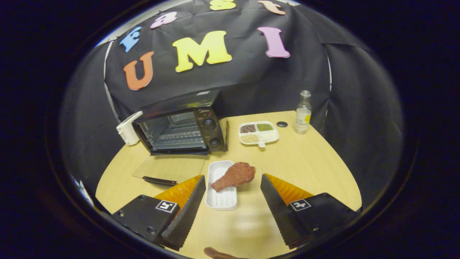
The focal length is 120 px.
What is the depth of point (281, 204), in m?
0.072
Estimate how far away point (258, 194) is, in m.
0.247
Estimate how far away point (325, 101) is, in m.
0.666
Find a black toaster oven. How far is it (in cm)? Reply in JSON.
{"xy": [181, 128], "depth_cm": 52.1}
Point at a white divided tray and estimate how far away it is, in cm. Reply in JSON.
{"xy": [267, 136], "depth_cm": 43.6}
